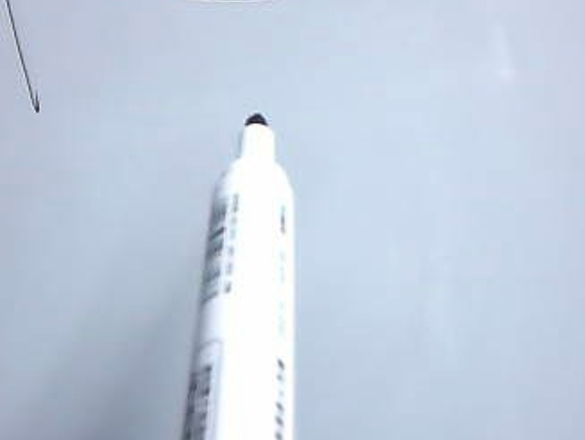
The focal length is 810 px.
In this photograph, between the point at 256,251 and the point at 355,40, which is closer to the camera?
the point at 256,251

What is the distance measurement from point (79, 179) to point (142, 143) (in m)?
0.039

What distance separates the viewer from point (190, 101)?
0.373 m

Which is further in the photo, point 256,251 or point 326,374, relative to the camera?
point 326,374

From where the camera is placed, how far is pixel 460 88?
351 mm

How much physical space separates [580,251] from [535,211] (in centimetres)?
2.9

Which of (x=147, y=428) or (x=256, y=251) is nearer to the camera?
(x=256, y=251)

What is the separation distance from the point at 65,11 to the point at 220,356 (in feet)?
0.952

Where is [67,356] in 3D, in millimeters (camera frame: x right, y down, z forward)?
(-124, 75, 450)

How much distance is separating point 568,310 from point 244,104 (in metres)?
0.184

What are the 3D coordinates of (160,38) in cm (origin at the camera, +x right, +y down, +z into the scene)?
(-5.8, -8.0, 36.2)

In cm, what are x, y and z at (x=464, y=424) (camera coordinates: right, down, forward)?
(9.2, 10.9, 43.0)

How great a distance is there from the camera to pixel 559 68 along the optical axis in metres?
0.341

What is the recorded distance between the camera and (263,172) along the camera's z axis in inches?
5.73

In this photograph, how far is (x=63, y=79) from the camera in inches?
14.91

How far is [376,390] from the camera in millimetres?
429

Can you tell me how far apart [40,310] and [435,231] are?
0.705 feet

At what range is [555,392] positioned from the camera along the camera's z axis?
41.3 centimetres

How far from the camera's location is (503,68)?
0.345 metres

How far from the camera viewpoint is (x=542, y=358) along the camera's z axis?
15.94 inches

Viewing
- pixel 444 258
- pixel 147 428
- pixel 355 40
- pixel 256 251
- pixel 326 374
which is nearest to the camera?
pixel 256 251

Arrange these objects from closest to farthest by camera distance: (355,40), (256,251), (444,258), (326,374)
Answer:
(256,251) → (355,40) → (444,258) → (326,374)

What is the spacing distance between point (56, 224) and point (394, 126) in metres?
0.178
